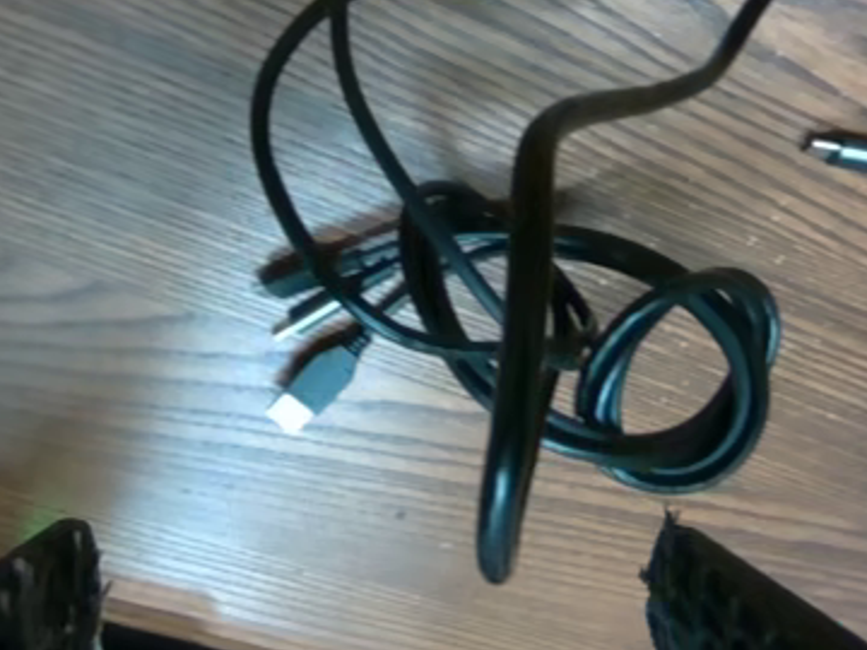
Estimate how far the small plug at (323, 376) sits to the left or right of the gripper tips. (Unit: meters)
0.021 m to the left
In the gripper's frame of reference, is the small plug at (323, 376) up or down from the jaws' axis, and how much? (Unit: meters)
0.079 m down
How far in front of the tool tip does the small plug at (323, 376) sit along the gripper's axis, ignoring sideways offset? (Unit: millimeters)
About 165 mm
